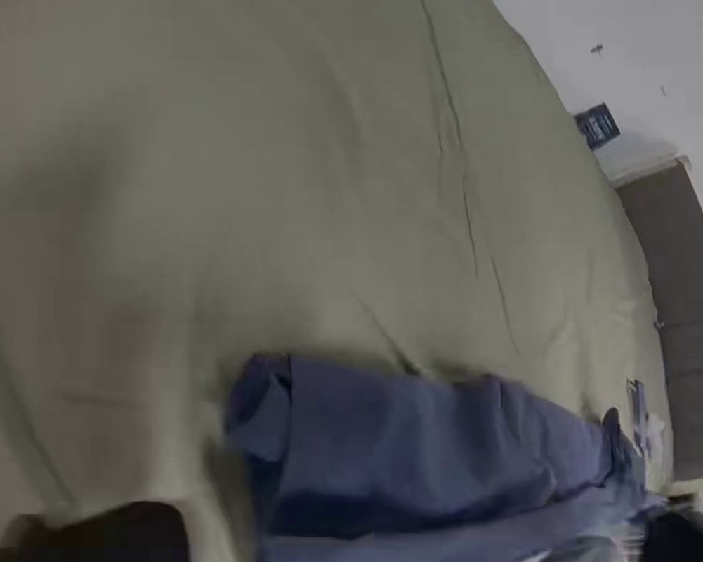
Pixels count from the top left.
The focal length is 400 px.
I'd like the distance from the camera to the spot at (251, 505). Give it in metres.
Close to 0.142 metres.
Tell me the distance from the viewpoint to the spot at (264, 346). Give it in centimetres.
It's roughly 17.0 centimetres from the lens.
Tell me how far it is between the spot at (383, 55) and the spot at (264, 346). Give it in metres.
I'd say 0.267 metres.
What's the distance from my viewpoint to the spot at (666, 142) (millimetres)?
Looks like 1129 millimetres.
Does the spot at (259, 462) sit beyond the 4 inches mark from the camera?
yes
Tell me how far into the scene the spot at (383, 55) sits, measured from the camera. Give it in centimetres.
Close to 30.7 centimetres.
